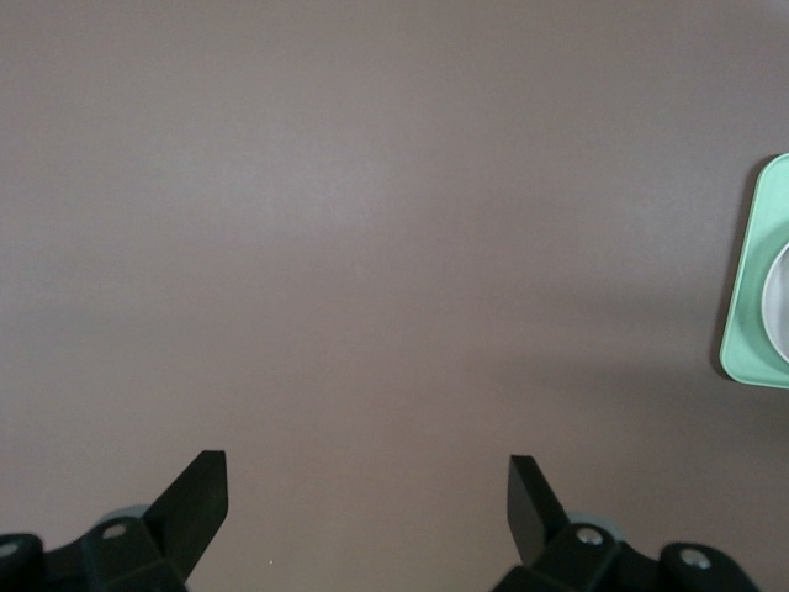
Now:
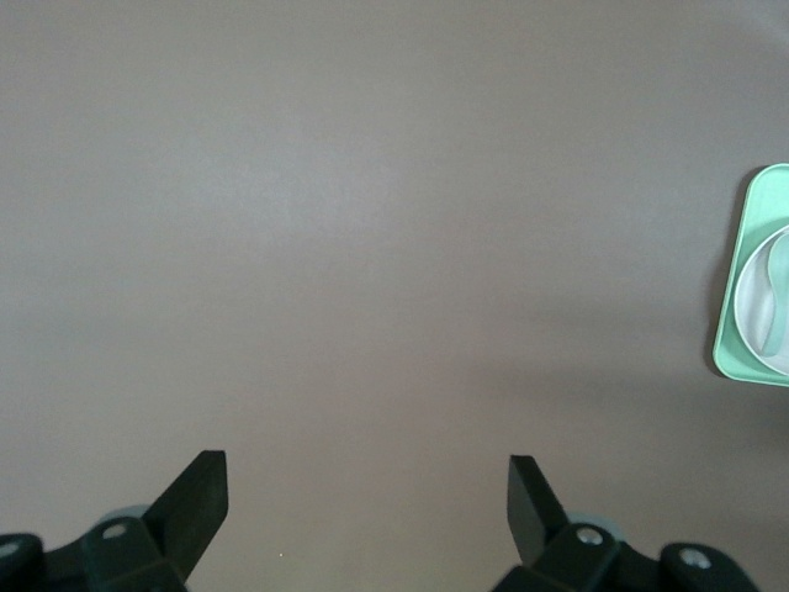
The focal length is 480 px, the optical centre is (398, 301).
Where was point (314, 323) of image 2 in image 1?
[301, 325]
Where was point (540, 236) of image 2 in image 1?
[535, 232]
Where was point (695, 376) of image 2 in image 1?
[701, 379]
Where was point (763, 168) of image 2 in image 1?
[776, 156]
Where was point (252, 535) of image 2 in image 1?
[241, 542]
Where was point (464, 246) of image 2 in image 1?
[454, 243]
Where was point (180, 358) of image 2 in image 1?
[165, 361]
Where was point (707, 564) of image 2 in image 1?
on the gripper
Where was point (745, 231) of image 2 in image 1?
[755, 225]
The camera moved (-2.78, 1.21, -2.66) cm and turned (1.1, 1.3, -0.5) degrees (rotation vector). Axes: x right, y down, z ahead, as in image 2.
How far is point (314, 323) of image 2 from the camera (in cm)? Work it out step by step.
Match in image 1: (301, 325)
Lens distortion: small
With the camera's turn undone = (301, 325) rotated by (-1.1, -1.3, 0.5) degrees = (289, 333)
Parallax in x = 289 - 314 = -25 px
Pixels from centre = 289 - 398 = -109 px
Depth = (focal length · move right - pixels from centre · move ahead) / parallax = (480 · (-2.78) - (-109) · (-2.66)) / (-25) = (-1334.4 - 289.94) / (-25) = -1624.34 / (-25) = 65.0 cm
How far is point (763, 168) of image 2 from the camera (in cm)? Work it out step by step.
Match in image 1: (776, 156)
Lens distortion: small
With the camera's turn undone = (776, 156) rotated by (-1.1, -1.3, 0.5) degrees = (758, 172)
Parallax in x = 758 - 763 = -5 px, too small to triangulate
Estimated depth ≈ 57.2 cm
